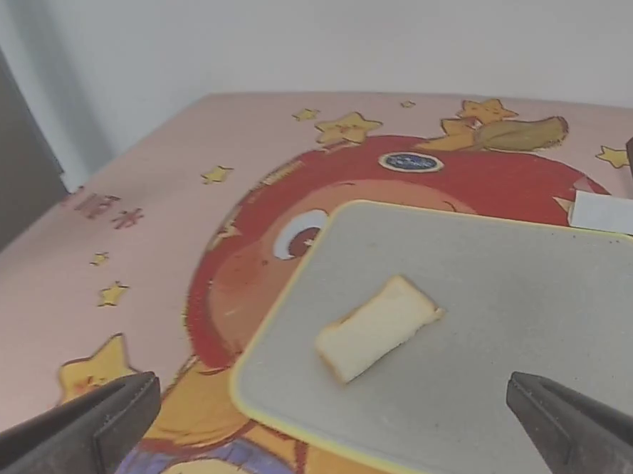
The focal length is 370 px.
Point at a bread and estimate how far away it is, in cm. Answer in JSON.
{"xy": [386, 322], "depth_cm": 22.3}
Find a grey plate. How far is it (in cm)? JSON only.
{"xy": [562, 303], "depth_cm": 21.2}
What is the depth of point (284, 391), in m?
0.202
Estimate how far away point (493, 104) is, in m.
0.452
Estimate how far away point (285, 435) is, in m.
0.183
